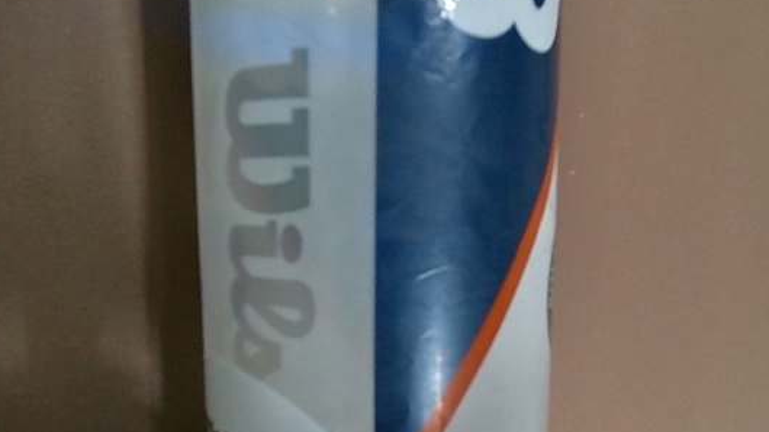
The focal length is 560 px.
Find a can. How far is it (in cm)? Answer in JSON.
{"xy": [373, 47], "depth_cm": 9.3}
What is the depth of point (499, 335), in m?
0.109
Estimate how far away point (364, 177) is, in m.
0.097
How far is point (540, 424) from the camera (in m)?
0.123
